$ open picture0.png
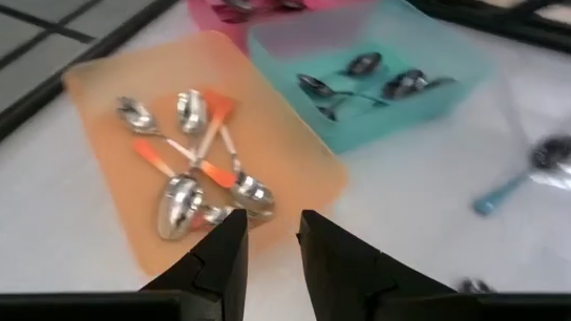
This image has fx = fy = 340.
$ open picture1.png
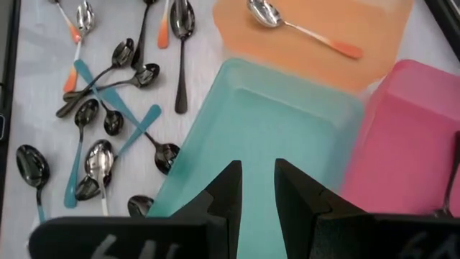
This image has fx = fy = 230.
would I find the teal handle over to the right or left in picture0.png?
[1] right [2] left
[1] right

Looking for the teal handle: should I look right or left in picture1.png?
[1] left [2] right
[1] left

